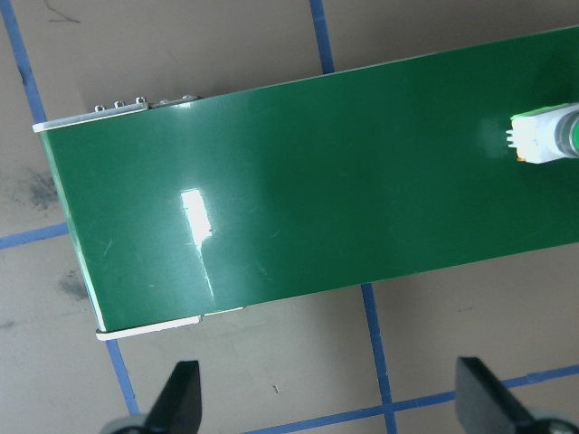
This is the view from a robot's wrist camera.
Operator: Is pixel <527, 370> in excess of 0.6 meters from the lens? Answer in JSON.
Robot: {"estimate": false}
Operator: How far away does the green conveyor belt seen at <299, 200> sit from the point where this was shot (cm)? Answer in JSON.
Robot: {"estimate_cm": 29.8}
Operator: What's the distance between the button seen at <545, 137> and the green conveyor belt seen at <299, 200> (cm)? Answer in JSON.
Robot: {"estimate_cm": 16.3}
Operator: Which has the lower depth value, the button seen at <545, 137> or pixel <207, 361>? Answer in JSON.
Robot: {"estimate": "button seen at <545, 137>"}
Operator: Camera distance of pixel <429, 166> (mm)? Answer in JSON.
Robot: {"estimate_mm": 295}
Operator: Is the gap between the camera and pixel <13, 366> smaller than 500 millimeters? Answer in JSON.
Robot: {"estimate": true}
